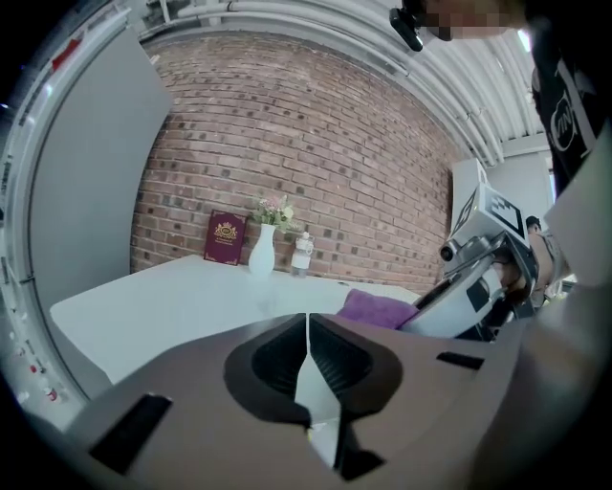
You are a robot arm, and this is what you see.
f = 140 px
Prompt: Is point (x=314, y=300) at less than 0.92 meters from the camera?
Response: Yes.

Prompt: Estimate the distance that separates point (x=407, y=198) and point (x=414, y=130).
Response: Close to 66.2 centimeters.

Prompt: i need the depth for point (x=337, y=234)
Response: It's 75.2 centimeters away.

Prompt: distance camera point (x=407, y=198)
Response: It's 85.7 centimeters away.

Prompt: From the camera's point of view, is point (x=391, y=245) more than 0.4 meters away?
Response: Yes.

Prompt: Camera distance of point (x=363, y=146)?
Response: It's about 74.5 centimeters away.

